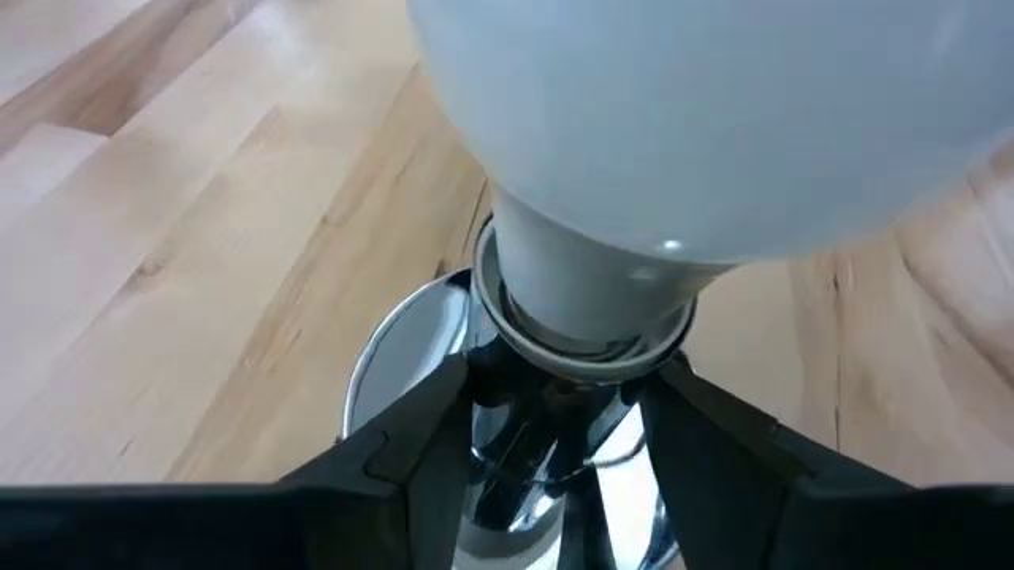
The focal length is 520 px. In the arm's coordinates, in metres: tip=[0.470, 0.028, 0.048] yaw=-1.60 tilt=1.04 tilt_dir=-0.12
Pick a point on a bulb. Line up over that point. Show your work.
Bulb: pixel (702, 135)
Going straight down, the gripper lands at: (524, 458)
Offset right in the picture ~ -0.003 m
Offset up in the picture ~ -0.014 m (as if seen from straight overhead; perspective puts the point's pixel above the landing spot)
Picture right, in the arm's axes = (cos(yaw), sin(yaw)) = (cos(-1.60), sin(-1.60)) = (-0.029, -1.000)
Picture up, in the arm's axes = (-sin(yaw), cos(yaw)) = (1.000, -0.029)
Move = offset right * picture right + offset up * picture up = -0.003 * (-0.029, -1.000) + (-0.014) * (1.000, -0.029) = (-0.014, 0.003) m
Target = tip + move = (0.470, 0.028) + (-0.014, 0.003) = (0.456, 0.031) m
Distance to move = sqrt((-0.014)**2 + 0.003**2) = 0.014 m
Lined up to begin with (within 0.02 m)? 0.014 < 0.02, so yes
